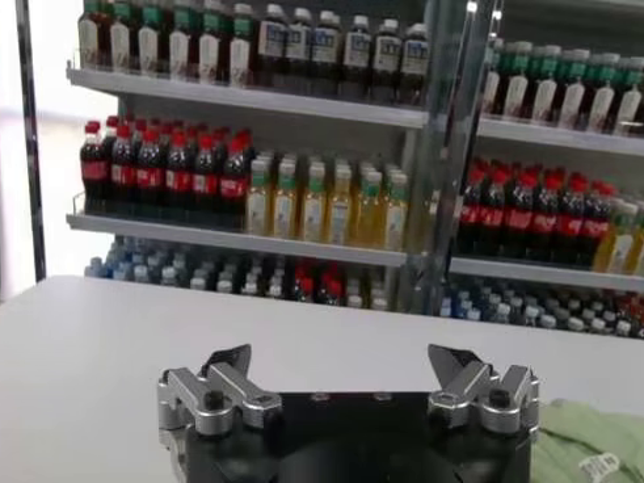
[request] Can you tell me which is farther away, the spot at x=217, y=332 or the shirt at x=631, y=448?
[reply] the spot at x=217, y=332
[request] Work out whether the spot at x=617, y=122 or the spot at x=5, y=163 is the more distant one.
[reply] the spot at x=5, y=163
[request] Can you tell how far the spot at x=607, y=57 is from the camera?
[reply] about 1085 millimeters
